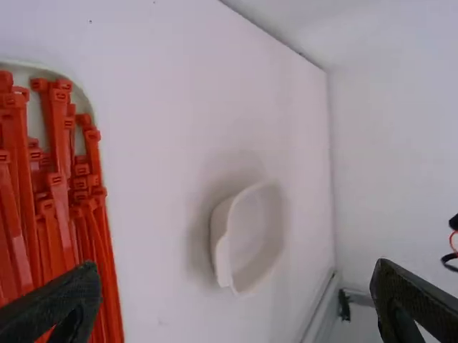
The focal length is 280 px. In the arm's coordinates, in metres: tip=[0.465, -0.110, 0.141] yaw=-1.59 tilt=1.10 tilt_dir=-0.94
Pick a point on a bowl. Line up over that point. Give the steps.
Bowl: at (247, 236)
Going straight down, the gripper lands at: (35, 243)
Error right in the image ≈ 0.312 m
Error up in the image ≈ -0.026 m, ignoring height (the point only appears above the landing spot because of the viewpoint)
Image right, in the arm's axes = (cos(yaw), sin(yaw)) = (cos(-1.59), sin(-1.59)) = (-0.019, -1.000)
Image up, in the arm's axes = (-sin(yaw), cos(yaw)) = (1.000, -0.019)
Move = error right × image right + error up × image up = 0.312 × (-0.019, -1.000) + (-0.026) × (1.000, -0.019) = (-0.032, -0.312) m
Target = tip + move = (0.465, -0.110) + (-0.032, -0.312) = (0.433, -0.422) m
Distance to move = √((-0.032)² + (-0.312)²) = 0.314 m
Lined up before the move (within 0.02 m)? 0.314 ≥ 0.02, so no
